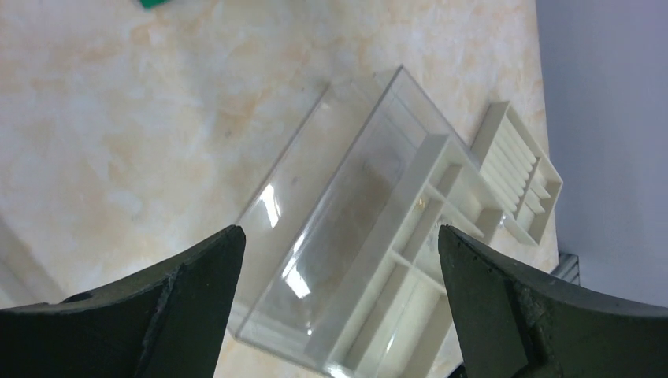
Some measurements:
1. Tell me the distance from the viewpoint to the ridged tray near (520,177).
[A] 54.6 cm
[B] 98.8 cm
A
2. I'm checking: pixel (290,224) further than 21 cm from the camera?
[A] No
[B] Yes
B
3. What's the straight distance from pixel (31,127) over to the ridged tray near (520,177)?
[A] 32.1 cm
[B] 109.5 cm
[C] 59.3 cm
C
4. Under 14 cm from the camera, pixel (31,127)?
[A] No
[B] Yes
A
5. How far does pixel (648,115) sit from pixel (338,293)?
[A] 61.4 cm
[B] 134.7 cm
A
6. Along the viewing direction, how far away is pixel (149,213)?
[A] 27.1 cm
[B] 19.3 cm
A
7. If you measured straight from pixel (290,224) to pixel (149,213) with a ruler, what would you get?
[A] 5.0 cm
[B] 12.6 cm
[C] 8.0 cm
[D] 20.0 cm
B
